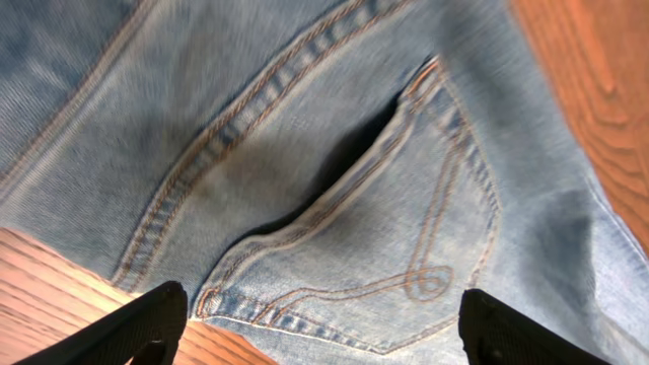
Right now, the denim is 10.2 cm from the gripper tips.
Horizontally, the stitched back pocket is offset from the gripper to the right.
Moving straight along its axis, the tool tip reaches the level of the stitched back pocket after 9.1 cm.
